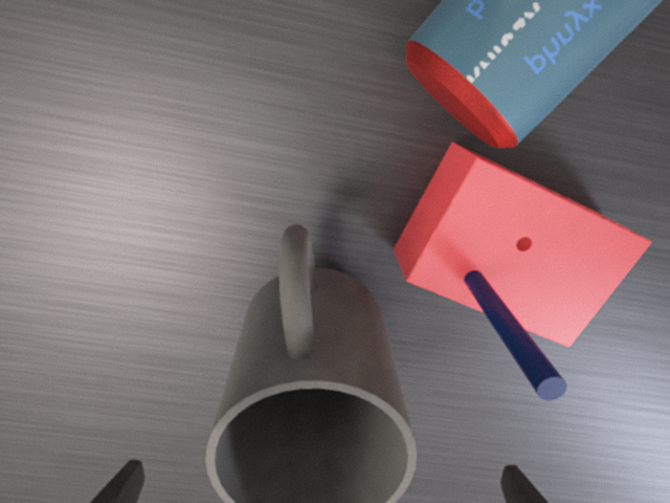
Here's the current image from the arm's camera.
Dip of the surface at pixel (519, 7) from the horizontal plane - 25 degrees
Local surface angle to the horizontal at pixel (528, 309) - 0 degrees
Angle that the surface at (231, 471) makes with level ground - 90 degrees
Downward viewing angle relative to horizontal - 66 degrees
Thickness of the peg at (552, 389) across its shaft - 0.3 inches
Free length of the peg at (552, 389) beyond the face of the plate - 2.6 inches
